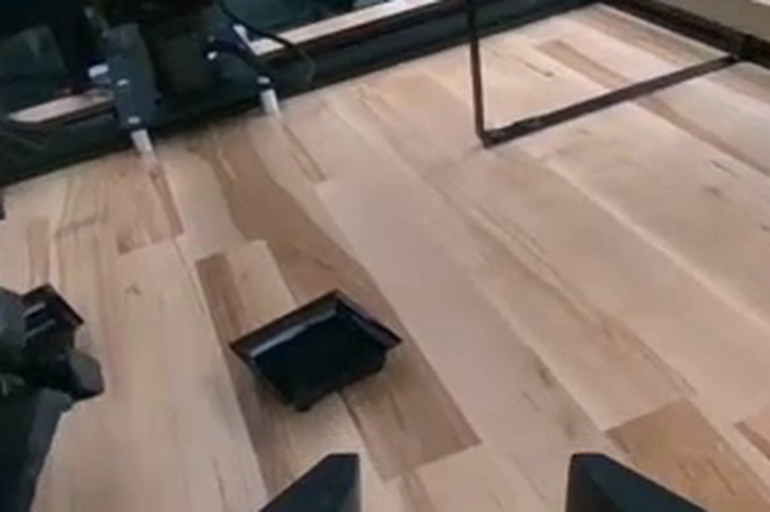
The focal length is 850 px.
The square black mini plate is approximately 61 mm in width.
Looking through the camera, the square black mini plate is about 398 mm away.
